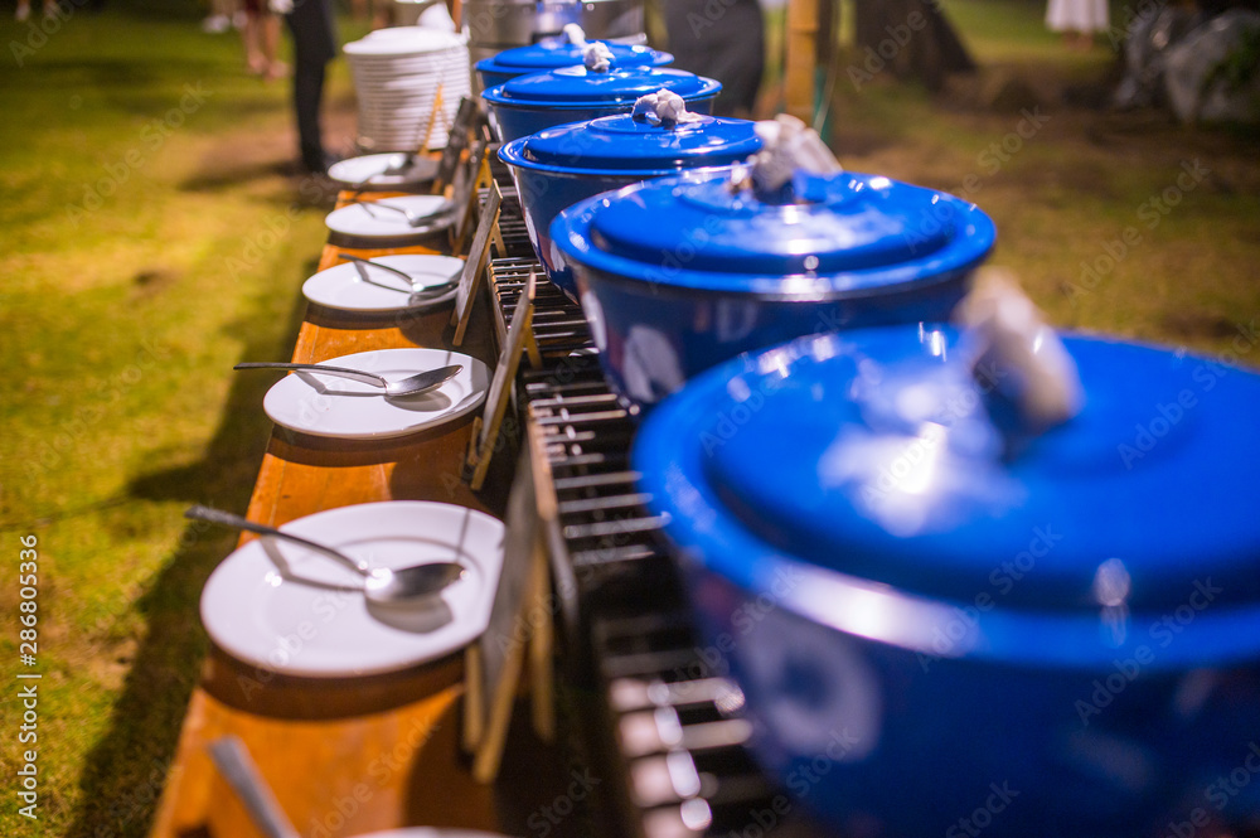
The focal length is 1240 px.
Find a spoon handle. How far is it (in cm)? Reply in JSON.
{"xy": [272, 533], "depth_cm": 99.7}
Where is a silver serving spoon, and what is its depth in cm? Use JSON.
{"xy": [373, 576], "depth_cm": 97.7}
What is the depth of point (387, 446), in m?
1.26
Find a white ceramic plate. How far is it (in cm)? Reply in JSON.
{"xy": [328, 599], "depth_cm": 97.1}
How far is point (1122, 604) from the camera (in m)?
0.61
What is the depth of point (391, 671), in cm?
92.2
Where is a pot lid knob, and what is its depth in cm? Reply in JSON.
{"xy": [1017, 362], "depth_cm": 67.3}
